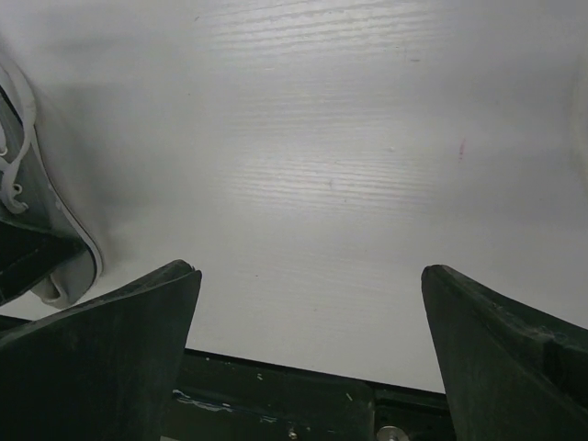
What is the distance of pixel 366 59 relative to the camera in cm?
25.8

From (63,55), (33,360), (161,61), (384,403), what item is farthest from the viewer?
(384,403)

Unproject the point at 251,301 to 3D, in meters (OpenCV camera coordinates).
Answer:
(-0.038, 0.074, 0.366)

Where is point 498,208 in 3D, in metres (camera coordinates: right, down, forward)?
(0.141, -0.009, 0.264)

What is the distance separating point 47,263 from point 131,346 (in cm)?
28.1

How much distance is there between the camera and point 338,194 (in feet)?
0.981

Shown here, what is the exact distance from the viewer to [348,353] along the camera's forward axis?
35.3cm

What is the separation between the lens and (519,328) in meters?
0.081

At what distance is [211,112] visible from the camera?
30.8cm

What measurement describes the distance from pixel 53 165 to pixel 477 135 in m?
0.368

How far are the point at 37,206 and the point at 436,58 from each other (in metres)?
0.338

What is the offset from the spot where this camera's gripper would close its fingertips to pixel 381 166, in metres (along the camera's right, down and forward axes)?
(0.057, -0.056, 0.132)

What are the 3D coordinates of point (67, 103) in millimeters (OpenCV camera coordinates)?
(-194, -101, 349)

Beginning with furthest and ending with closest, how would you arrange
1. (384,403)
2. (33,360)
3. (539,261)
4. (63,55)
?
(384,403) > (63,55) > (539,261) > (33,360)

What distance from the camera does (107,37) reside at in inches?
12.33

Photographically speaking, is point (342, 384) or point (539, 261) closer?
point (539, 261)

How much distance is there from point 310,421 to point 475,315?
0.351 meters

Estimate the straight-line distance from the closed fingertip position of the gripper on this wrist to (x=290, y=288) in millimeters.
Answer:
202

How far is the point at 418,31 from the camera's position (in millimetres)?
241

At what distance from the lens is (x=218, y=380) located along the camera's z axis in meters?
0.420

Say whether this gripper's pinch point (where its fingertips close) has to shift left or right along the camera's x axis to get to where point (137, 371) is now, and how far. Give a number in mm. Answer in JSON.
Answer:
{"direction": "left", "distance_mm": 45}

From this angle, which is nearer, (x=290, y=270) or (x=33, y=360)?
(x=33, y=360)

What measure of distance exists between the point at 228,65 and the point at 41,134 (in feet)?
0.666

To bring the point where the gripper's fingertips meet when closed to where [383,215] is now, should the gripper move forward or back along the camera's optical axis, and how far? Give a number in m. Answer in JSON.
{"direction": "forward", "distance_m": 0.145}

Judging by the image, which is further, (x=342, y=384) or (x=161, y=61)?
(x=342, y=384)

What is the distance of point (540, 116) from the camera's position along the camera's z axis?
236 millimetres

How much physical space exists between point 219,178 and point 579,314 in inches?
11.46
